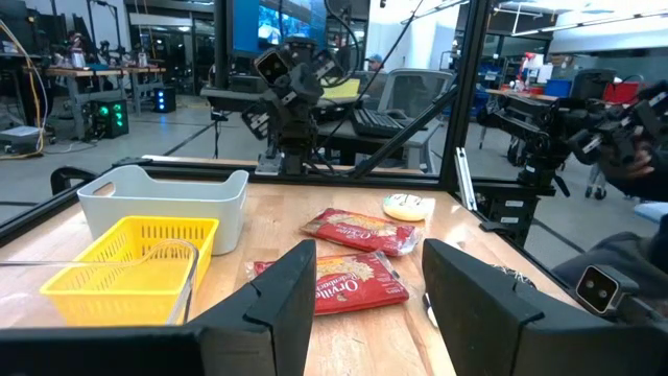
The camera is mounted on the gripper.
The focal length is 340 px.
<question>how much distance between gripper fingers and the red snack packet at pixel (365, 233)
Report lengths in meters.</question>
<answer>Roughly 0.405 m.</answer>
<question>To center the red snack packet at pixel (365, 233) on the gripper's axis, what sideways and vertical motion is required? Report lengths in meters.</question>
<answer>Right: 0.032 m, down: 0.177 m.</answer>
